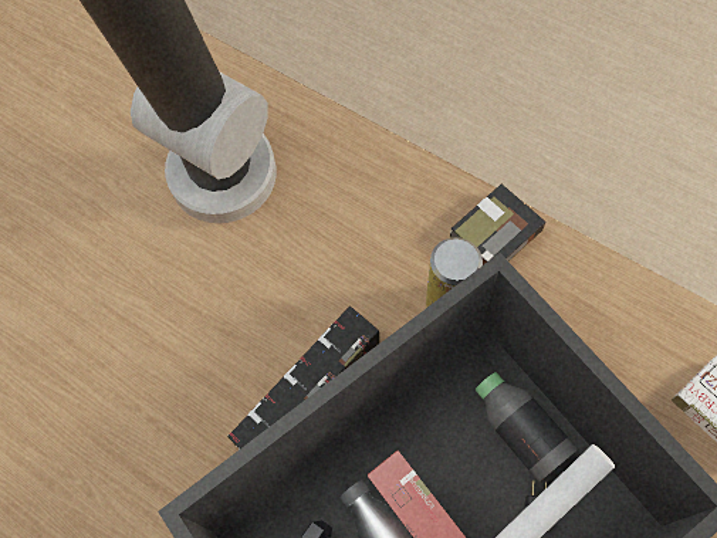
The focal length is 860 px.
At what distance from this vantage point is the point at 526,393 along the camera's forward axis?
918 millimetres

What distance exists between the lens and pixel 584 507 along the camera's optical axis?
91.7cm

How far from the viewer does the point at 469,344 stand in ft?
3.233

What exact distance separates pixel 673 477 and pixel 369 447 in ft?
1.013

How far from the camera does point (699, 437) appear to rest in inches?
37.12

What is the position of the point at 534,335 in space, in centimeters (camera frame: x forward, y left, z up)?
(86.9, -17.5, -6.6)

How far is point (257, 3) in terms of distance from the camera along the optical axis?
1.954m

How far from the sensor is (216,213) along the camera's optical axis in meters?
1.026

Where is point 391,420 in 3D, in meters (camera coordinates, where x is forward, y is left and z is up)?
(0.956, -0.035, -0.167)

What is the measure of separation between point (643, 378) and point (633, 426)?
18.3 cm

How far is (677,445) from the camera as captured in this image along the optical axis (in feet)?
2.536

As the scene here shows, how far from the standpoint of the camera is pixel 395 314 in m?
1.005

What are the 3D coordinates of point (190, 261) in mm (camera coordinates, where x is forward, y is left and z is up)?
(1038, 205, 8)

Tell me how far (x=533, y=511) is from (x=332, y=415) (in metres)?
0.210

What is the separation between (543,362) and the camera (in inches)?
35.39
